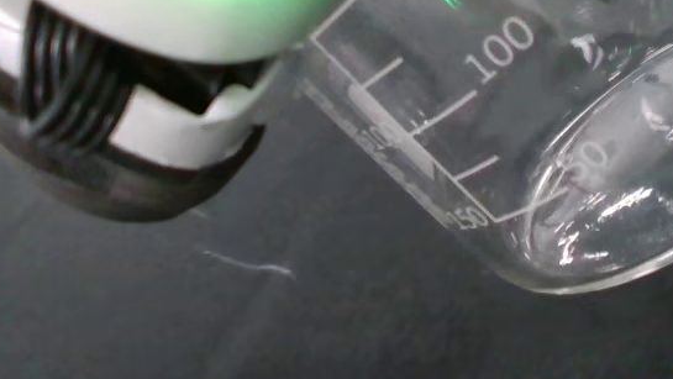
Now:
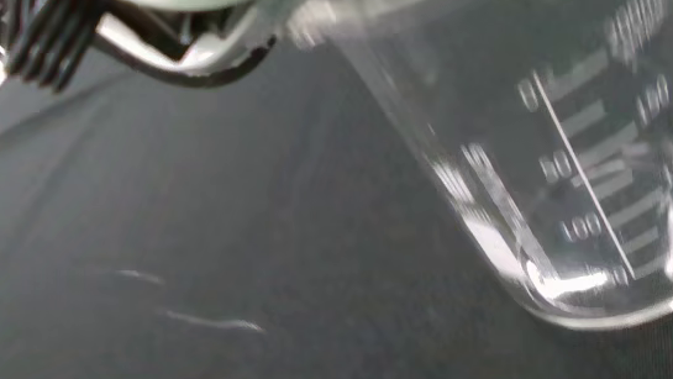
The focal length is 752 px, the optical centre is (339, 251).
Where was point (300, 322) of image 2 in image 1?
[335, 272]
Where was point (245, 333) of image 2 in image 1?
[274, 279]
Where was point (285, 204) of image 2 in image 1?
[344, 141]
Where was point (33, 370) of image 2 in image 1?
[68, 299]
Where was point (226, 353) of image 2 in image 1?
[251, 299]
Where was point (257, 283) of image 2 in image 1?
[298, 225]
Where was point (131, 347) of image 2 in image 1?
[161, 284]
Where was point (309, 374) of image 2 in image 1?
[333, 331]
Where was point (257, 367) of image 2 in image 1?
[280, 317]
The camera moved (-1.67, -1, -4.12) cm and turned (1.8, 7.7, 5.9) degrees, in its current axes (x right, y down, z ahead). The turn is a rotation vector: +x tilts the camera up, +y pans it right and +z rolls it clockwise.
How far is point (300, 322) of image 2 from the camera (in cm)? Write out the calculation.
Match in image 1: (335, 272)
Lens distortion: small
With the camera's turn undone = (335, 272) rotated by (-1.8, -7.7, -5.9) degrees = (237, 302)
Shift in x = 237 − 300 = -63 px
Pixels from centre = 237 − 339 = -102 px
Depth = (focal length × move right − pixels from centre × move ahead) ÷ shift = (752 × (-1.67) − (-102) × (-4.12)) ÷ (-63) = (-1255.84 − 420.24) ÷ (-63) = -1676.08 ÷ (-63) = 26.6 cm
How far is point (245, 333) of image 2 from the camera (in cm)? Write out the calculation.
Match in image 1: (274, 279)
Lens distortion: small
With the camera's turn undone = (274, 279) rotated by (-1.8, -7.7, -5.9) degrees = (175, 315)
Shift in x = 175 − 245 = -70 px
Pixels from centre = 175 − 339 = -164 px
Depth = (focal length × move right − pixels from centre × move ahead) ÷ shift = (752 × (-1.67) − (-164) × (-4.12)) ÷ (-70) = (-1255.84 − 675.68) ÷ (-70) = -1931.52 ÷ (-70) = 27.6 cm
